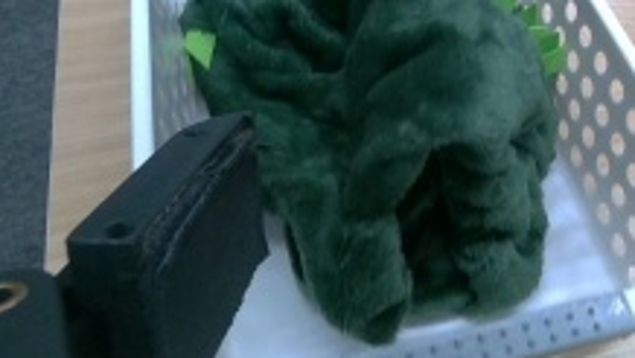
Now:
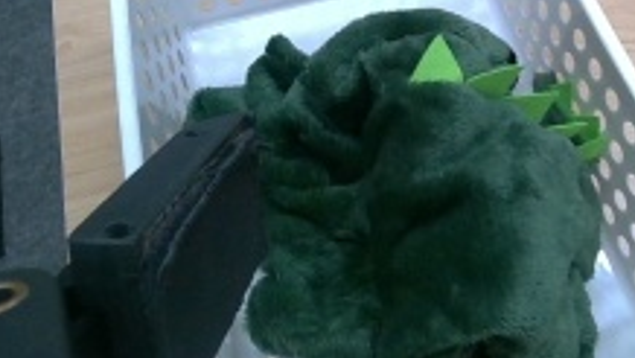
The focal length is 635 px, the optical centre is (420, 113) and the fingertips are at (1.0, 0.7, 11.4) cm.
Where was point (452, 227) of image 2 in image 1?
[423, 62]
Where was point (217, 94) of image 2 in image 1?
out of view
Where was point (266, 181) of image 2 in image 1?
[252, 70]
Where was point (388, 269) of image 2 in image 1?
[362, 104]
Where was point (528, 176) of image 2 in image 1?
[494, 30]
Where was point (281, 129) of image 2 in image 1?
[272, 15]
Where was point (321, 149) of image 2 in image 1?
[307, 38]
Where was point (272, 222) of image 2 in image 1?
[254, 103]
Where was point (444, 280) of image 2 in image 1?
[412, 101]
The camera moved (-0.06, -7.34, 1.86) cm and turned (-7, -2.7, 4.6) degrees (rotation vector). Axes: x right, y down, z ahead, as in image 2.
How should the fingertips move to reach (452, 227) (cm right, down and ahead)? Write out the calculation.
Same point in image 1: (423, 62)
Lens distortion: small
With the camera's turn undone = (423, 62) rotated by (7, 2.7, -4.6) degrees = (446, -19)
Parallax in y = -19 - 227 = -246 px
Pixels from centre = -19 - 113 = -132 px
Depth = (focal length × move down - pixels from centre × move ahead) / parallax = (635 × (-7.34) - (-132) × 1.86) / (-246) = (-4660.9 - (-245.52)) / (-246) = -4415.38 / (-246) = 17.9 cm
Right of the camera = (x - centre x) × depth / focal length = (452 - 420) × 17.9 / 635 = 0.9 cm
Down from the camera = (y - centre y) × depth / focal length = (227 - 113) × 17.9 / 635 = 3.2 cm
Offset = (right, down, depth) - fingertips = (0.9, 3.2, 17.9) - (1.0, 0.7, 11.4) = (-0.1, 2.5, 6.5) cm
Would closing now pinch that exact spot? no
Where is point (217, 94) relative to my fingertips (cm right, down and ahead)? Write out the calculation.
Same point in image 1: out of view, so can't triangulate
Estimated depth ≈ 25.4 cm
Right of the camera = (x - centre x) × depth / focal length = (217 - 420) × 25.4 / 635 = -8.1 cm
Down from the camera = (y - centre y) × depth / focal length = (94 - 113) × 25.4 / 635 = -0.8 cm
Offset = (right, down, depth) - fingertips = (-8.1, -0.8, 25.4) - (1.0, 0.7, 11.4) = (-9.1, -1.5, 14.0) cm
Would closing now pinch that exact spot? no
